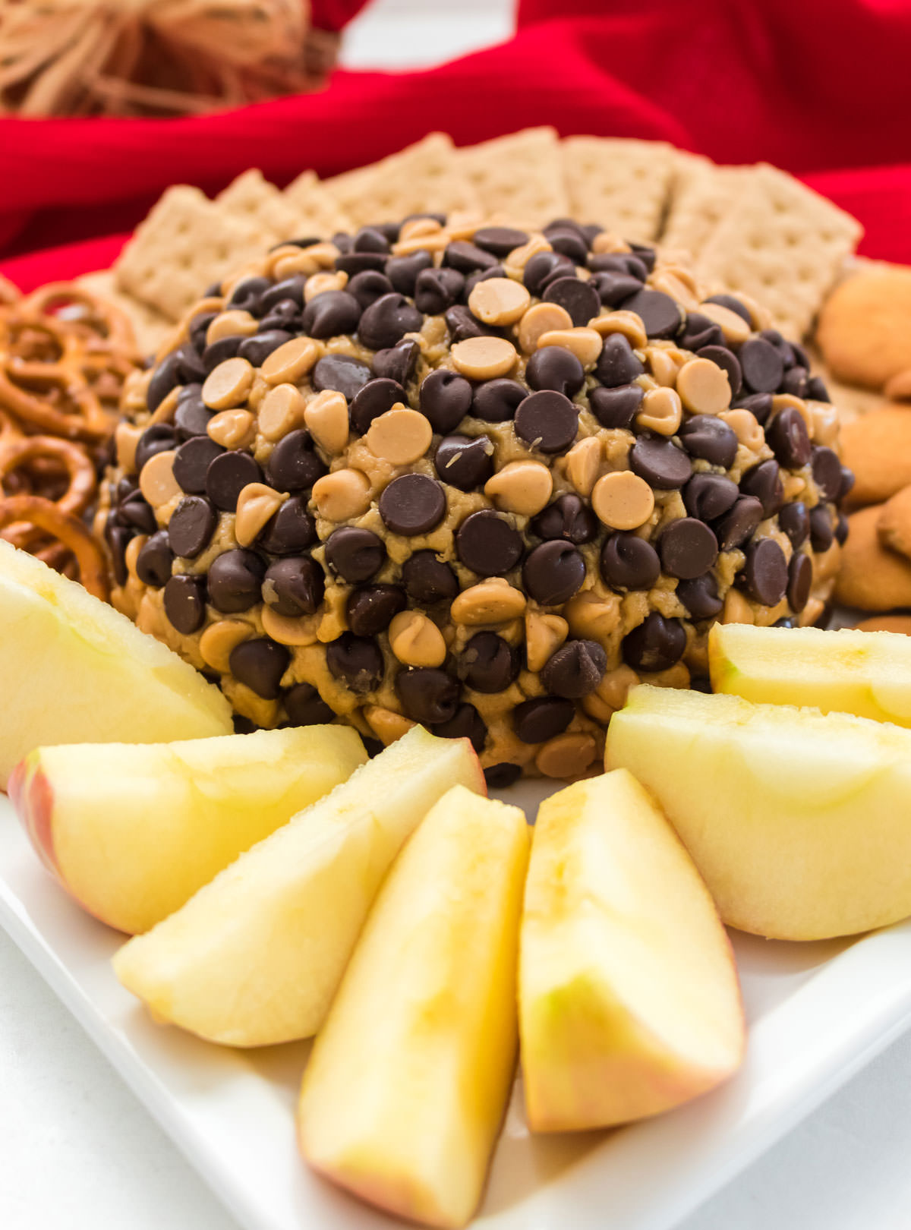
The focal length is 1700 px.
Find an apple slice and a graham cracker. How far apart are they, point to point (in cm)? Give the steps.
Apple slice: pixel (291, 903), depth ≈ 23.6 cm
Graham cracker: pixel (780, 247), depth ≈ 40.6 cm
Difference across the image ≈ 16.3 cm
Depth difference = 40.6 − 23.6 = 17.0 cm
Distance = √(difference across the image² + depth difference²) = √(16.3² + 17.0²) = 23.6 cm
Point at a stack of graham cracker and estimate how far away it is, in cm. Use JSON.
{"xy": [521, 190], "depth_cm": 42.3}
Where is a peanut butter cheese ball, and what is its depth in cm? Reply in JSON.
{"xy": [472, 487], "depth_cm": 27.9}
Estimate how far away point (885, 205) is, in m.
0.446
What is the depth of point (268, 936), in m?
0.234
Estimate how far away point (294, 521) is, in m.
0.280
